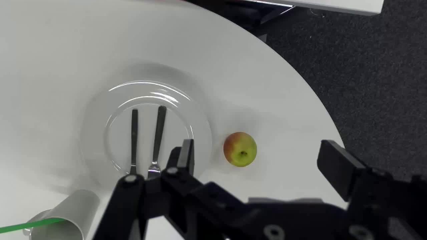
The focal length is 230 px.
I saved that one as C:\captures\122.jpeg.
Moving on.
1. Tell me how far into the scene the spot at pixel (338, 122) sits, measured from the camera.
Roughly 1.343 metres
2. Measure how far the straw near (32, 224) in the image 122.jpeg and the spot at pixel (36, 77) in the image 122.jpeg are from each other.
Roughly 0.252 metres
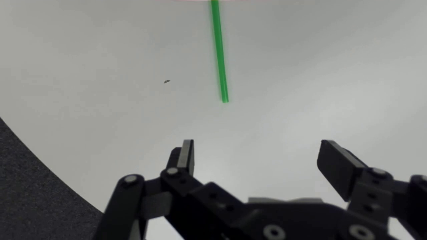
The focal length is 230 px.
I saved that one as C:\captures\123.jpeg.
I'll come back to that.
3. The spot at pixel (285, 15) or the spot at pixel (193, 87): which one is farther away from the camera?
The spot at pixel (193, 87)
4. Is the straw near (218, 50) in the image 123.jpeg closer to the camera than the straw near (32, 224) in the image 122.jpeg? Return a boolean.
True
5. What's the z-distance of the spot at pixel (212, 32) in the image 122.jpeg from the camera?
Roughly 0.425 metres
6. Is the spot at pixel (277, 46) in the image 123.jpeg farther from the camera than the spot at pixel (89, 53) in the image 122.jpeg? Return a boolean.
False
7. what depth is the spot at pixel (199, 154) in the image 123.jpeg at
Roughly 0.324 metres
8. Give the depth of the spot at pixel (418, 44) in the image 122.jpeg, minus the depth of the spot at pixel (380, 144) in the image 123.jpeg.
0.951 metres
